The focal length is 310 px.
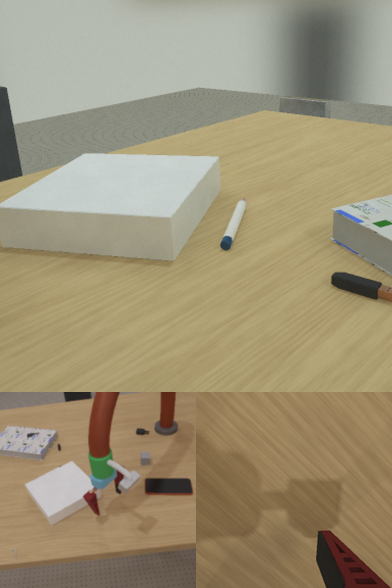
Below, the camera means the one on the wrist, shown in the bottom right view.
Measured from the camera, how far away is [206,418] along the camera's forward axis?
0.152 m

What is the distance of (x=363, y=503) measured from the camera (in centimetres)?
18.0

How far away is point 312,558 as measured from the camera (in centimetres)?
18.9

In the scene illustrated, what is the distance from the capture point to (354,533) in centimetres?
18.6

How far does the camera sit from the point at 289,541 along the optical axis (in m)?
0.184

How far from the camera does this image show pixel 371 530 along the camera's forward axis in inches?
7.36

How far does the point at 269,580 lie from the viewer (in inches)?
7.56

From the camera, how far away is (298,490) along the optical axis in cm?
17.2

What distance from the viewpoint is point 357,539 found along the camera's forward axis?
0.617 ft
